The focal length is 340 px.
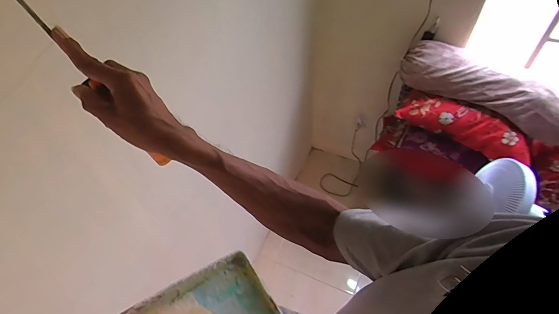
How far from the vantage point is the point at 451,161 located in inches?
68.70

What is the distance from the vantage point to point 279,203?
426mm

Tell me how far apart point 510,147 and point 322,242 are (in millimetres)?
1517

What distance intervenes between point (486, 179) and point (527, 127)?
39.0cm

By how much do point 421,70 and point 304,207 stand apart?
1342 mm

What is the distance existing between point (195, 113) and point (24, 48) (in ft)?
5.623

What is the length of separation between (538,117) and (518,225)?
19.09 inches

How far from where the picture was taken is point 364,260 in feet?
1.289

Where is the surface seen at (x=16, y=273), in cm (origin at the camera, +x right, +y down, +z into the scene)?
(-53.1, 23.6, 68.1)

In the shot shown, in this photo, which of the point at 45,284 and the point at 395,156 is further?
the point at 395,156

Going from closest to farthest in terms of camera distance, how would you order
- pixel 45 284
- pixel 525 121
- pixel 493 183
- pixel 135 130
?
pixel 135 130 < pixel 45 284 < pixel 493 183 < pixel 525 121

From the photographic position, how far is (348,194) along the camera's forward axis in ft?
8.018

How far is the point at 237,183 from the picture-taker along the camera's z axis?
409mm

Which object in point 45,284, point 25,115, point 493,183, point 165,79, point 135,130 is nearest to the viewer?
point 135,130

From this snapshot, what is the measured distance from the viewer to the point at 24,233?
652mm

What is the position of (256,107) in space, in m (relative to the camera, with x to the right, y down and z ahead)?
(-0.146, -0.311, 2.126)

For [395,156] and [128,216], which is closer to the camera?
[128,216]

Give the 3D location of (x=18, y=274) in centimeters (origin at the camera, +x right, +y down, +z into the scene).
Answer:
(-52.8, 23.7, 68.1)

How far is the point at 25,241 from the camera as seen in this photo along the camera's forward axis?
65.9 cm

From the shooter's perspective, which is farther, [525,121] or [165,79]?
[165,79]

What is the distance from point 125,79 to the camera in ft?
1.173

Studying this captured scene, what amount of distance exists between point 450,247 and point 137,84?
346 millimetres

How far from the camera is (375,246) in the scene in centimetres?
37.6
